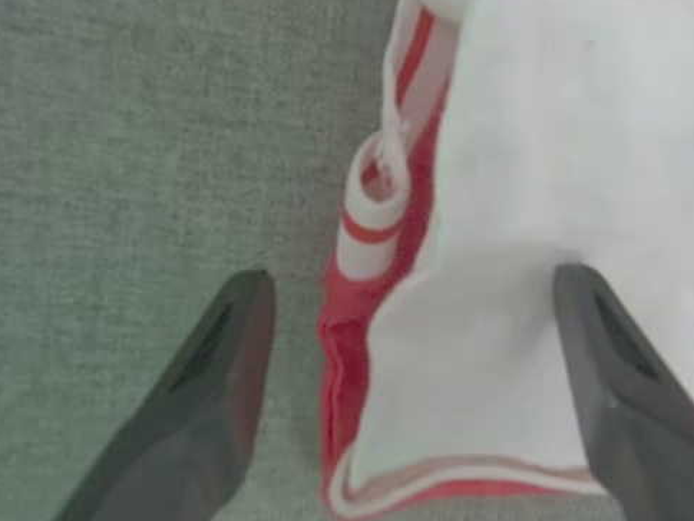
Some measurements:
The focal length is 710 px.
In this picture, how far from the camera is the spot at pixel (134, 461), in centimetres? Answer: Estimated at 7.4 cm.
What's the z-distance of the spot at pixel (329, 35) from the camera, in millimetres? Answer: It's 129 mm away.
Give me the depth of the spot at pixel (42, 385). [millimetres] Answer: Roughly 137 mm.
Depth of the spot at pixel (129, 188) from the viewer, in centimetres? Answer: Depth: 13.0 cm.
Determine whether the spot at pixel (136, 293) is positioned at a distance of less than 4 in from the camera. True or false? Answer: false
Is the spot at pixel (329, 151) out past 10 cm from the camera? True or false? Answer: true
